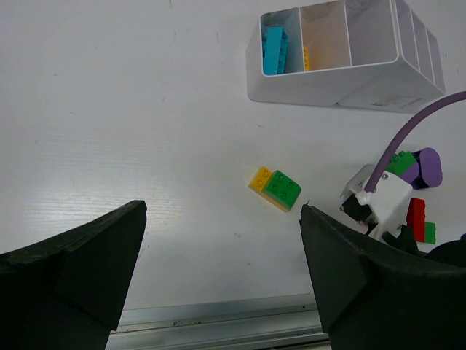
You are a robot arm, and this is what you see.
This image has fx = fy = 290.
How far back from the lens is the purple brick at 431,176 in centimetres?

Depth: 43.5 centimetres.

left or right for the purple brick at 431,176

I'd say right.

